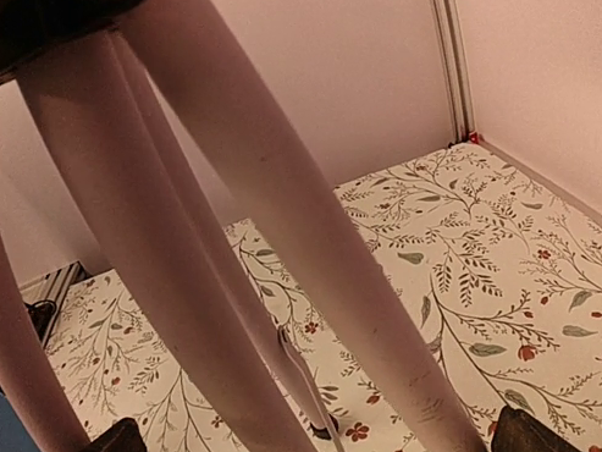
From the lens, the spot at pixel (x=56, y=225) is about sixty-five centimetres away.
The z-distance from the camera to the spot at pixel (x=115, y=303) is fifty-three centimetres.
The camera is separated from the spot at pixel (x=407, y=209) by fifty-two centimetres.
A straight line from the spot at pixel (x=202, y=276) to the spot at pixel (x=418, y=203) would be forty-eight centimetres long.
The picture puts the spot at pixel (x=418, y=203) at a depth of fifty-two centimetres.
